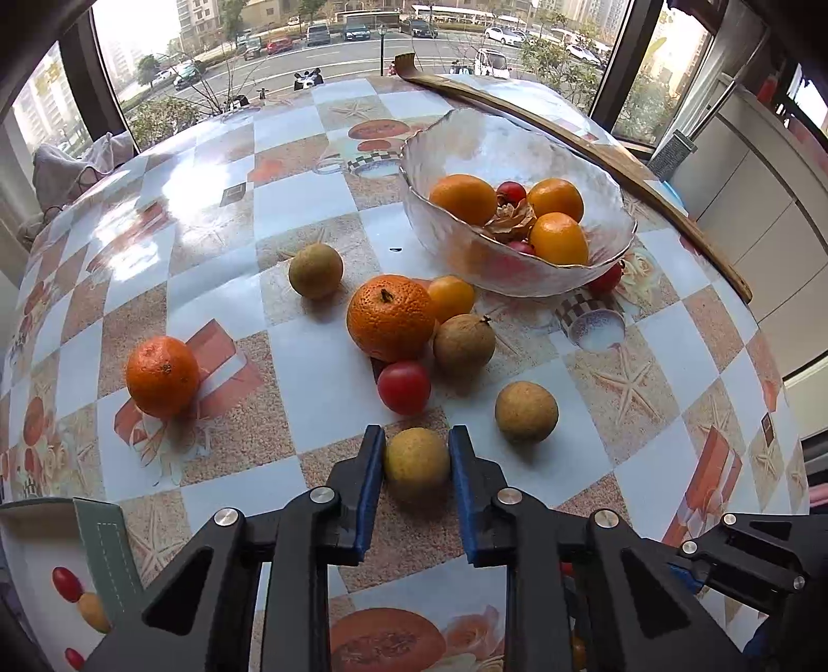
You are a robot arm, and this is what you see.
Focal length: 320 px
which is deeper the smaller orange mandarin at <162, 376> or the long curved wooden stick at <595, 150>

Probably the long curved wooden stick.

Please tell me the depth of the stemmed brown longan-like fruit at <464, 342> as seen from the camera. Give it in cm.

12.4 centimeters.

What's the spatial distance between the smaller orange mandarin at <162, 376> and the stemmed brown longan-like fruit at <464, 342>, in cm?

13.0 centimeters or so.

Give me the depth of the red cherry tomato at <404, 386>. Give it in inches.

Roughly 4.7 inches from the viewpoint.

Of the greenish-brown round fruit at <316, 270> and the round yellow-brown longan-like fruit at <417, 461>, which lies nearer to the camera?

It looks like the round yellow-brown longan-like fruit is nearer.

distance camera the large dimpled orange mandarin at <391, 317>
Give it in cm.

Approximately 11.9 centimeters.

